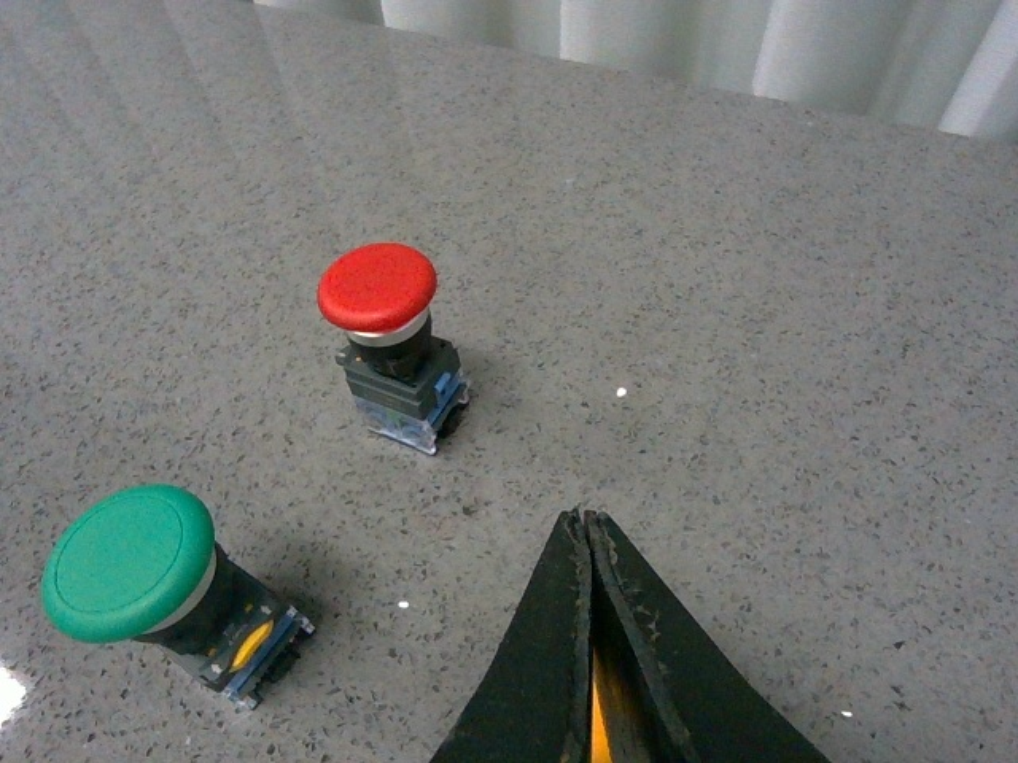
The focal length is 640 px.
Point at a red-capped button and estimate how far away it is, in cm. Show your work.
Pixel: (379, 285)
Endpoints: (318, 288), (435, 288)
Apparent size = 435 - 318 = 117 px
Real size: about 3.8 cm
Distance = focal length * real size / apparent size = 640 * 3.8 / 117 = 20.8 cm
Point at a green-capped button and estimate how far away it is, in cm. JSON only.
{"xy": [129, 563], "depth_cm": 14.7}
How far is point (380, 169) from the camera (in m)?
0.39
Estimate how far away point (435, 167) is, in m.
0.39
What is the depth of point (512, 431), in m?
0.26
